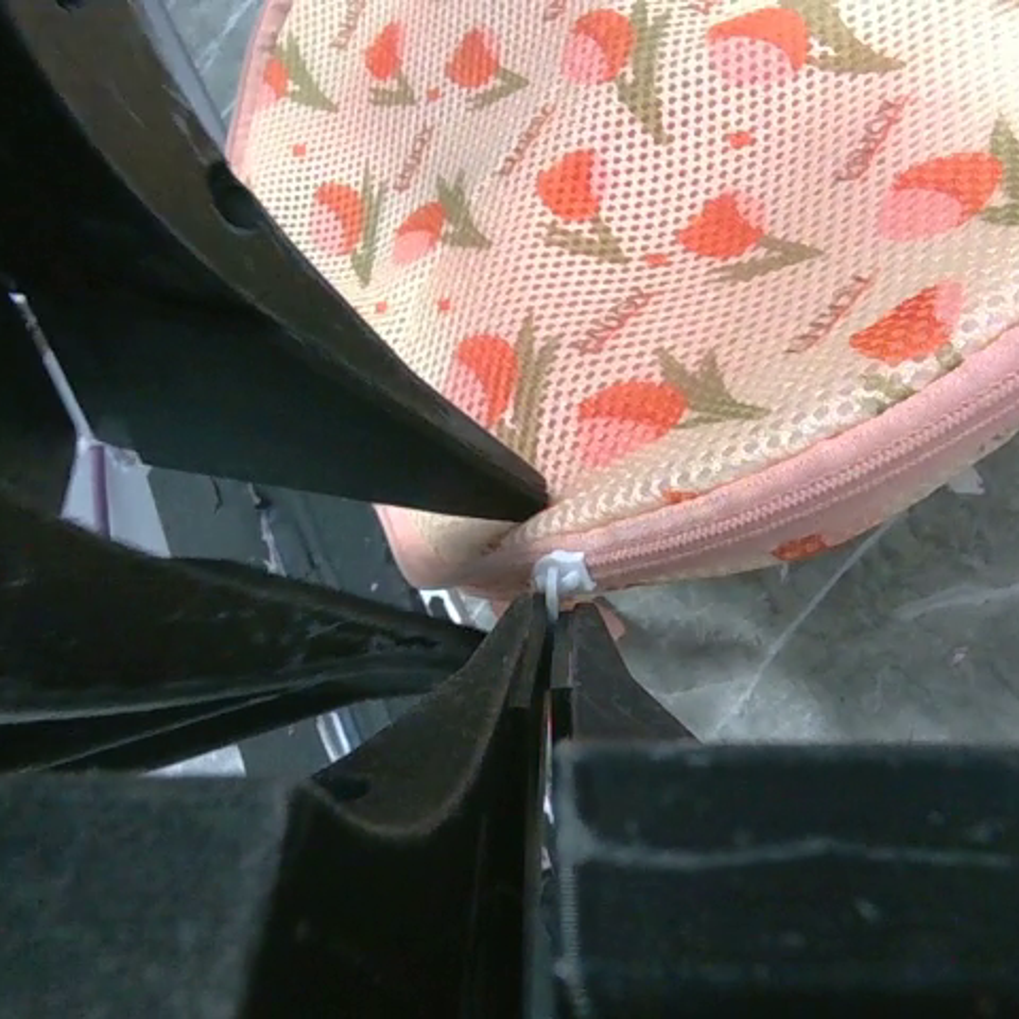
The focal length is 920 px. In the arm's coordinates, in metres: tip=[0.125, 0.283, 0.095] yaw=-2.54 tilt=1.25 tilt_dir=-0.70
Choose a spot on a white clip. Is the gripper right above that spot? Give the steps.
White clip: at (561, 574)
Spot straight below the gripper: (558, 620)
Offset right in the picture ≈ 0.005 m
Offset up in the picture ≈ 0.006 m
Picture right, in the arm's axes = (cos(yaw), sin(yaw)) = (cos(-2.54), sin(-2.54)) = (-0.824, -0.566)
Picture up, in the arm's axes = (-sin(yaw), cos(yaw)) = (0.566, -0.824)
Move = offset right × picture right + offset up × picture up = 0.005 × (-0.824, -0.566) + 0.006 × (0.566, -0.824) = (-0.001, -0.008) m
Goal = tip + move = (0.125, 0.283) + (-0.001, -0.008) = (0.124, 0.275) m
Length of the move = √((-0.001)² + (-0.008)²) = 0.008 m
Lined up (within 0.02 m)? 0.008 < 0.02, so yes
